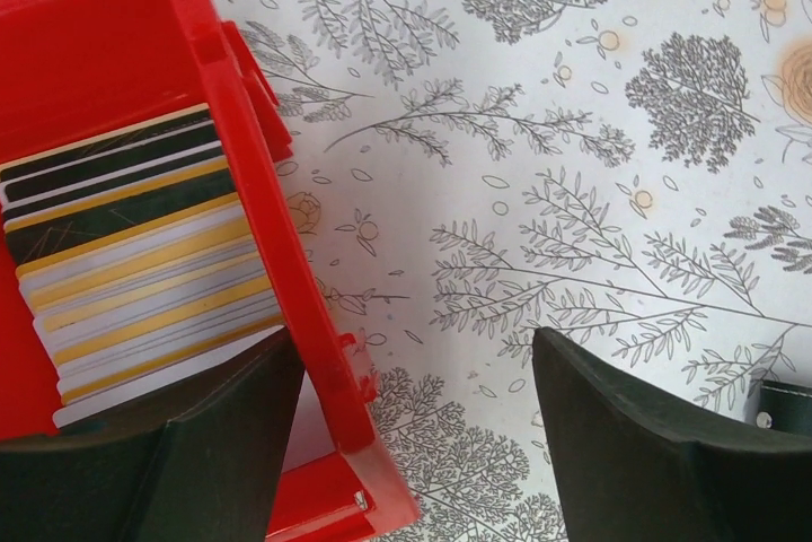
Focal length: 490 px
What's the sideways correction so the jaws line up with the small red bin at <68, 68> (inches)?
4.4 to the left

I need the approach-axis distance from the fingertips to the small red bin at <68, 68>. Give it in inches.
2.6

